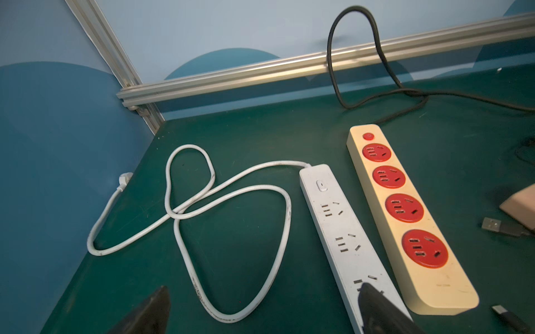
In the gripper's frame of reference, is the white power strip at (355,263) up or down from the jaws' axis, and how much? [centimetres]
down: 6.0 centimetres
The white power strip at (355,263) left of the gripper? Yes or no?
no
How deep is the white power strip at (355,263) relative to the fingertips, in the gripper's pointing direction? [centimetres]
6.5 centimetres
